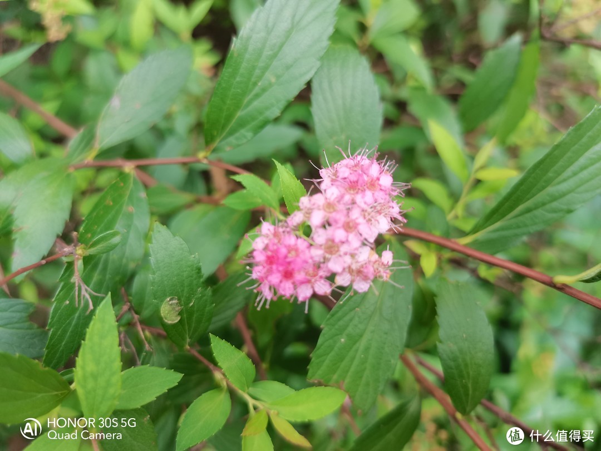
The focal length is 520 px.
Could you estimate how far the small green leaflet @ (102,267) is from the camera? Tell me briefly.
=> The distance from the camera to the small green leaflet @ (102,267) is 14.9 cm.
What's the distance to the pink flower cluster @ (331,233) from the camera position? Tell me briefly.
=> The distance from the camera to the pink flower cluster @ (331,233) is 12.9 cm.
Looking at this photo, what's the depth of the point at (369,137)? Tell me briefly.
=> Along the camera's viewing axis, the point at (369,137) is 16.9 cm out.
What's the range from the camera to the point at (348,59)? Tell me briefly.
=> Along the camera's viewing axis, the point at (348,59) is 17.1 cm out.
Find the depth of the point at (395,341). Tell me briefly.
=> The point at (395,341) sits 15.2 cm from the camera.
